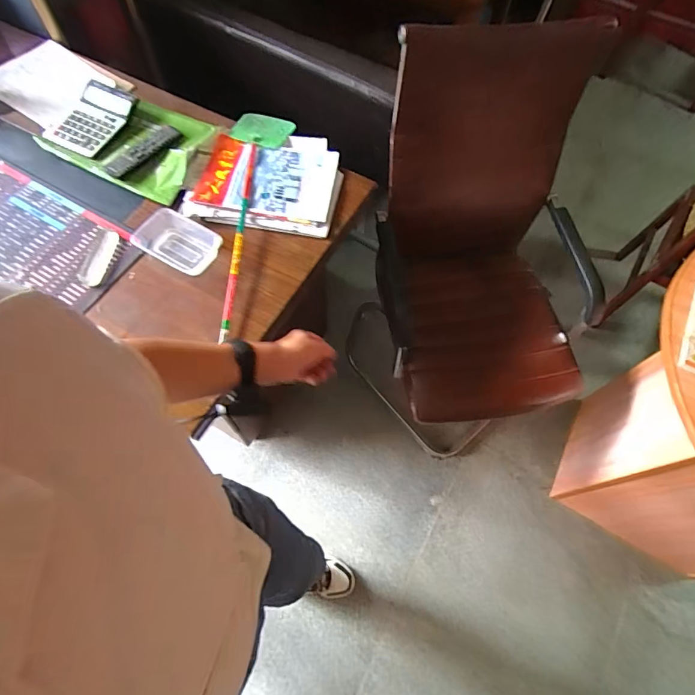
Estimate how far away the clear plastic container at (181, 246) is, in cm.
92.4
